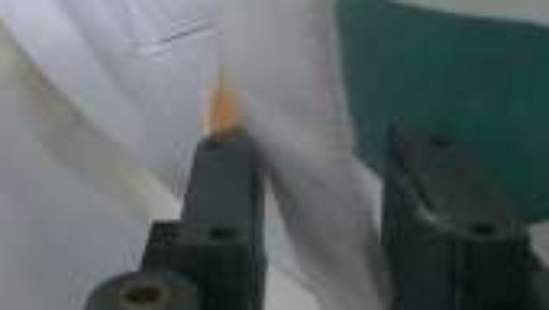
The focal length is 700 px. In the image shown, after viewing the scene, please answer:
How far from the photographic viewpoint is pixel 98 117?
1.143ft

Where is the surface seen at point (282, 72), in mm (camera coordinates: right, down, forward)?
(1, -11, 90)

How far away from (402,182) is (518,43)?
0.06 meters

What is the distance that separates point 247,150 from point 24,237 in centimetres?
21.8

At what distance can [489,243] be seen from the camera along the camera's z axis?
0.08 meters

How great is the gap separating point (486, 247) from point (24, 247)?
0.25m

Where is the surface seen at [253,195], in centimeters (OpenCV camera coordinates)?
(-0.3, 0.5, 9.1)

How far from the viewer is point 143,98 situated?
14.09 inches

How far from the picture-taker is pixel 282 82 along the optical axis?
0.09 meters

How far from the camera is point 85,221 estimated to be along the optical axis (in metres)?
0.30

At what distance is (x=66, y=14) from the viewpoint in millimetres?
411

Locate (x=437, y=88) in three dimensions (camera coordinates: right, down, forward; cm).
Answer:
(3.8, -1.6, 16.5)

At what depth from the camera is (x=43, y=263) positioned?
28.7 centimetres

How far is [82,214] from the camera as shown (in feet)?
1.00

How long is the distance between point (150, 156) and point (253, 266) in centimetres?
25.6

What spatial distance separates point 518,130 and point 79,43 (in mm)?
292

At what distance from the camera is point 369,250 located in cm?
9.7
